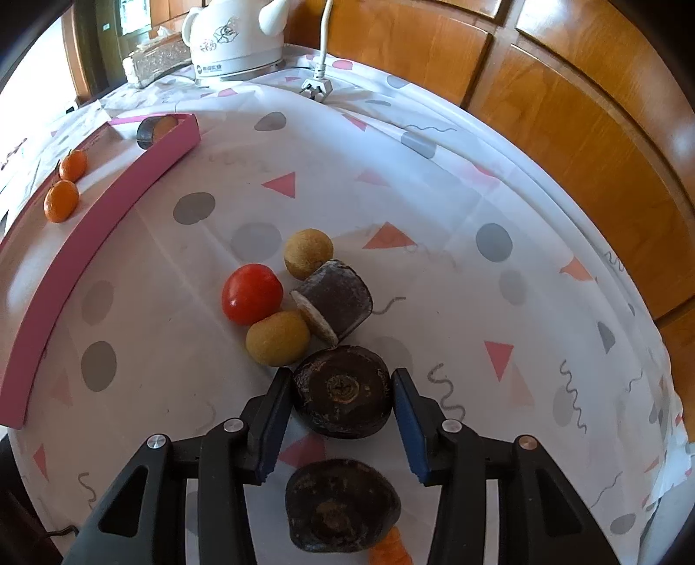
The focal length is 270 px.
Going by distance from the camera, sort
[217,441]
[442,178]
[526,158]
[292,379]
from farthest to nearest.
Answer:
1. [526,158]
2. [442,178]
3. [292,379]
4. [217,441]

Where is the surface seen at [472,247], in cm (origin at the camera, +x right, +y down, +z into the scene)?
(9.4, -3.9, 17.3)

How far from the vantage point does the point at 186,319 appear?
125 mm

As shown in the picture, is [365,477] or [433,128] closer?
[365,477]

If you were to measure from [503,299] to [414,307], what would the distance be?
7.1cm

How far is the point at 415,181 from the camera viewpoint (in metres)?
0.18

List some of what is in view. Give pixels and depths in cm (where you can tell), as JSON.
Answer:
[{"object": "red tomato", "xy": [252, 294], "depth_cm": 11.7}, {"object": "small carrot", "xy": [389, 549]}, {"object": "dark round fruit", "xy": [342, 397], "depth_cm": 10.1}]

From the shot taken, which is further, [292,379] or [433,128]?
[433,128]

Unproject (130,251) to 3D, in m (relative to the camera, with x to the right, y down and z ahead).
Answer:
(-0.140, -0.034, 0.134)

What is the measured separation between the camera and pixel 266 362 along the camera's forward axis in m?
0.11

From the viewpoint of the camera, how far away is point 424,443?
69 millimetres

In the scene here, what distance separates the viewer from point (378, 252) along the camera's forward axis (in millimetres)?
161

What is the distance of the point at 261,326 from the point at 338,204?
101 mm

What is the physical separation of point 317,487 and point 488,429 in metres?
0.10

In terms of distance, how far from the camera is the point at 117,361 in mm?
108

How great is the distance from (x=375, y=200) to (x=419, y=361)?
0.11 metres

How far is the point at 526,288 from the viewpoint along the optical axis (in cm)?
16.5

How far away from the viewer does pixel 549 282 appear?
16.1cm
